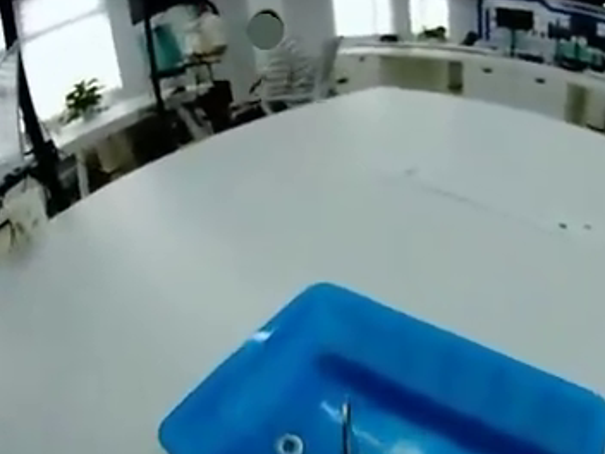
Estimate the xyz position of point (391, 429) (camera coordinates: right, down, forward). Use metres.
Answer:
(0.045, 0.104, 0.164)

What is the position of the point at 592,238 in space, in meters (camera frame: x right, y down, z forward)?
(0.290, -0.003, 0.285)

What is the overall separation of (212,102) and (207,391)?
8.083 feet

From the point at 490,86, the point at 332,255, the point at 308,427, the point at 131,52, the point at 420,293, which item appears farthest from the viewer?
the point at 131,52

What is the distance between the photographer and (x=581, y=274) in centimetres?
24.4

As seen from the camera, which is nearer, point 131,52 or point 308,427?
point 308,427

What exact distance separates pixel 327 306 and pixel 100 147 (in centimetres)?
310.5

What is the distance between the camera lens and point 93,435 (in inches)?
7.21

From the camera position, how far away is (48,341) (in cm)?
27.3

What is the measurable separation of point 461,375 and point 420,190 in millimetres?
283

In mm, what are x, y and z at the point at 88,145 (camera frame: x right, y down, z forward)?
(-1171, -496, 1723)

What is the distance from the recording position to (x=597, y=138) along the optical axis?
1.924 feet

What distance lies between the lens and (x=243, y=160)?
1.894 ft

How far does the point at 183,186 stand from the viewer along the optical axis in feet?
1.722

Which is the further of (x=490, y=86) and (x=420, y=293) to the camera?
(x=490, y=86)

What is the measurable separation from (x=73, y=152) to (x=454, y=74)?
11.553ft

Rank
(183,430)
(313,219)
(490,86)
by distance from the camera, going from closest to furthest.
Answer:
(183,430)
(313,219)
(490,86)

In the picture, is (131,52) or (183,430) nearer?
(183,430)

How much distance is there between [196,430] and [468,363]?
130mm

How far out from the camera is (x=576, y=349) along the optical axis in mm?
182

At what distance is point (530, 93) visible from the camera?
6.416 feet

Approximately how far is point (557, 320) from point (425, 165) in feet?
0.969

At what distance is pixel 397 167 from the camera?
466 mm
